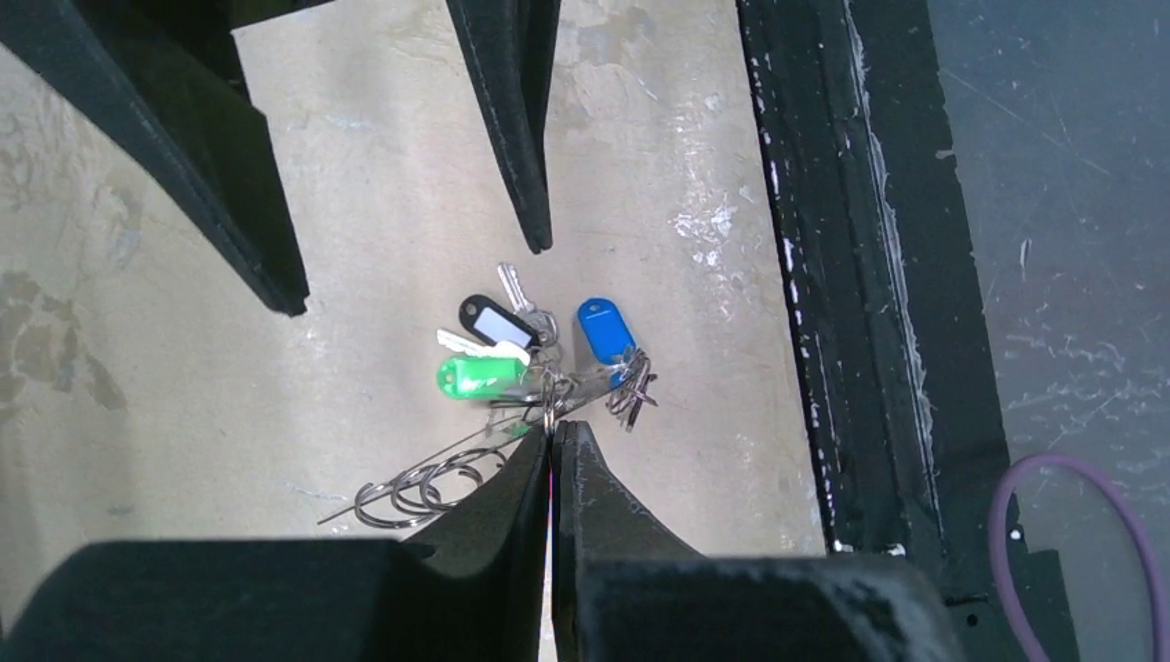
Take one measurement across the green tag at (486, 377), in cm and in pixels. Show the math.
Actual span ≈ 4.6 cm
Opposite edges: (436, 377), (520, 377)
Apparent span = 520 - 436 = 84 px
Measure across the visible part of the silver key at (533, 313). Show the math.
Actual span ≈ 5.1 cm
Opposite edges: (498, 268), (555, 341)
Apparent span = √((555 - 498)² + (341 - 268)²) = 93 px
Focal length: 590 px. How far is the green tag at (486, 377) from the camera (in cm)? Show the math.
Depth = focal length × actual span / apparent span = 590 × 4.6 / 84 = 32.3 cm
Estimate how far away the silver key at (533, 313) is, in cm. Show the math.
Depth = focal length × actual span / apparent span = 590 × 5.1 / 93 = 32.4 cm
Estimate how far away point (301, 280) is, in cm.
14.6
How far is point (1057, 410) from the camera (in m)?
0.339
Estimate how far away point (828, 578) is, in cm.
3.3
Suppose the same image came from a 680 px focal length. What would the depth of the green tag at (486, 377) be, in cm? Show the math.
Depth = focal length × actual span / apparent span = 680 × 4.6 / 84 = 37.2 cm
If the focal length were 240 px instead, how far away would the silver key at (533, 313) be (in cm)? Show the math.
Depth = focal length × actual span / apparent span = 240 × 5.1 / 93 = 13.2 cm
